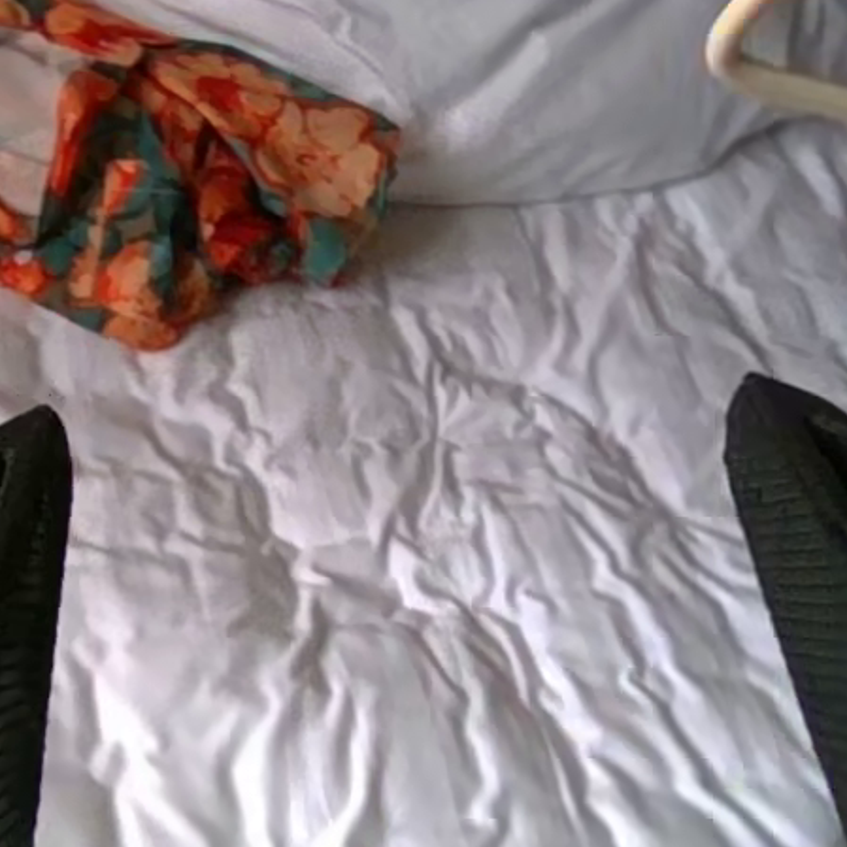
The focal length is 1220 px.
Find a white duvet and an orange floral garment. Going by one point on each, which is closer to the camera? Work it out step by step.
White duvet: pixel (429, 710), depth ~ 66.1 cm
Orange floral garment: pixel (219, 166), depth ~ 80.0 cm
Compare the depths: 66.1 < 80.0
Answer: white duvet
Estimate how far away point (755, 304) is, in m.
0.877
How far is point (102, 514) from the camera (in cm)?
73.2
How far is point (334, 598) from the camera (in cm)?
70.5
